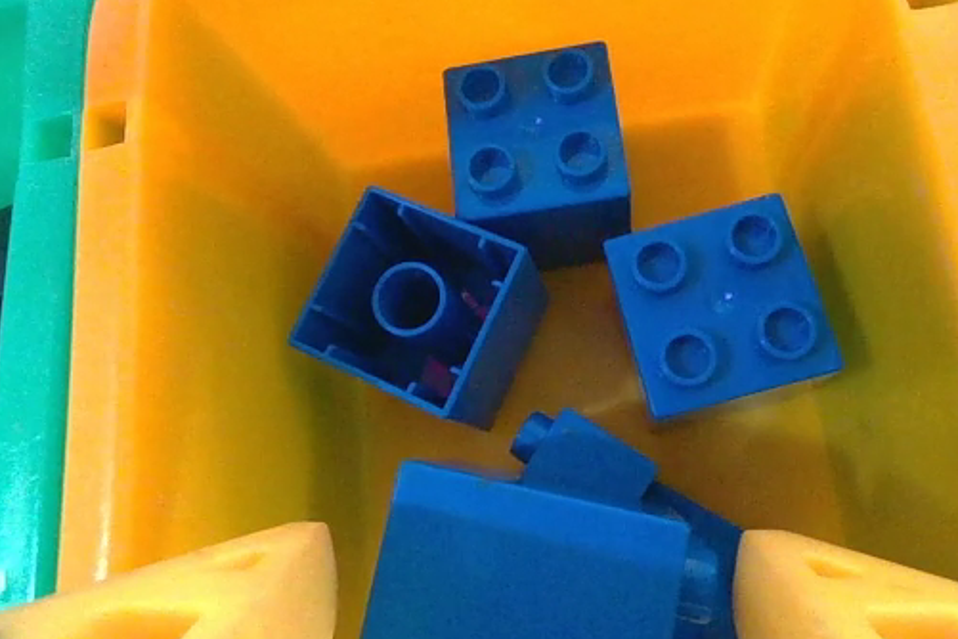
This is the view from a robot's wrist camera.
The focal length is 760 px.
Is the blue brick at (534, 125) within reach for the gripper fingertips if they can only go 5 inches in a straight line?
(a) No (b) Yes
b
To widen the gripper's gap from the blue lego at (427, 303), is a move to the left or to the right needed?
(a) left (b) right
b
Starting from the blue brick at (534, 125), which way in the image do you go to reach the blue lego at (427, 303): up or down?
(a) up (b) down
b
